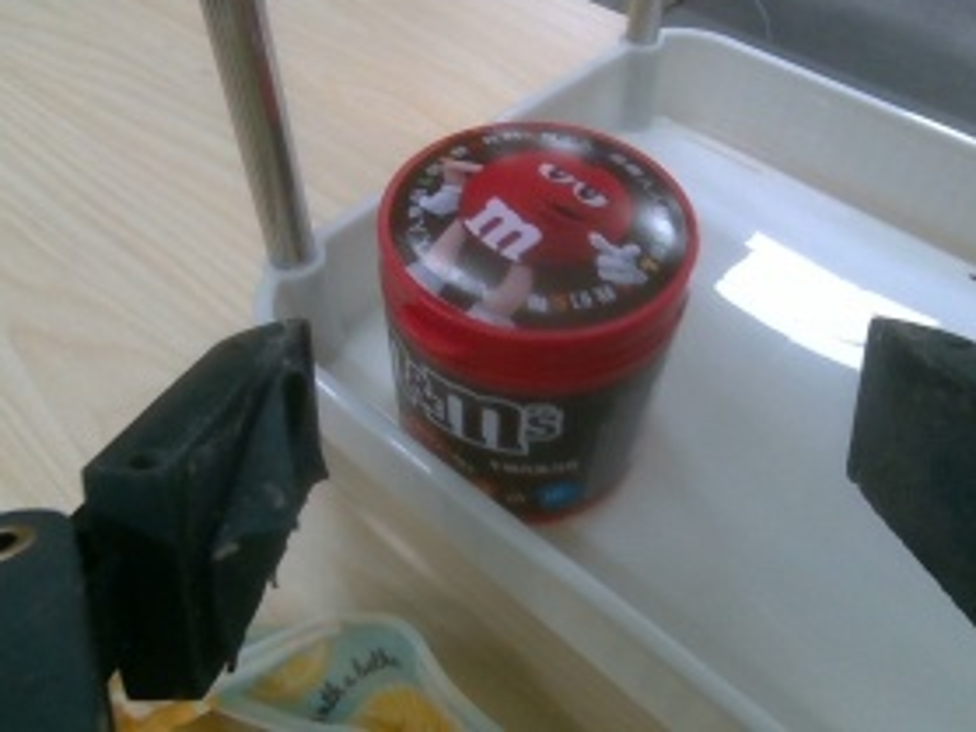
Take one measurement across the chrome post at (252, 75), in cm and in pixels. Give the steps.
True span ≈ 1.1 cm
Endpoints: (220, 83), (275, 71)
Apparent span = √((275 − 220)² + (83 − 71)²) = 56 px
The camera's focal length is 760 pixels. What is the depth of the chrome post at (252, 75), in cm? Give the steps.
Distance from the camera = focal length × true span ÷ apparent span = 760 × 1.1 ÷ 56 = 14.9 cm
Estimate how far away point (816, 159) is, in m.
0.283
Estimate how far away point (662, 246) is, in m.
0.148
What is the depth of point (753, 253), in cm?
26.6
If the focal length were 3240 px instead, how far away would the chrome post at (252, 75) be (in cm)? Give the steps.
Distance from the camera = focal length × true span ÷ apparent span = 3240 × 1.1 ÷ 56 = 63.6 cm
